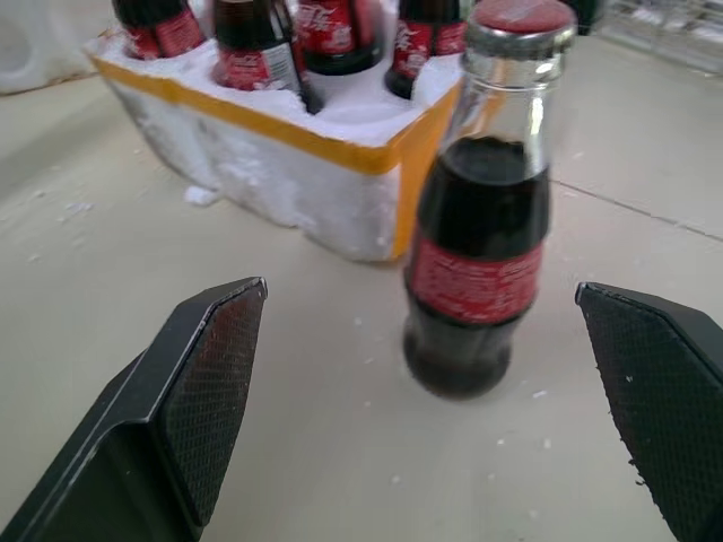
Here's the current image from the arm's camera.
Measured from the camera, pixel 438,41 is 9.8 inches away.
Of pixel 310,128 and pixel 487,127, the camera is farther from pixel 310,128.
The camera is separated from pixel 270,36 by 9.5 inches.
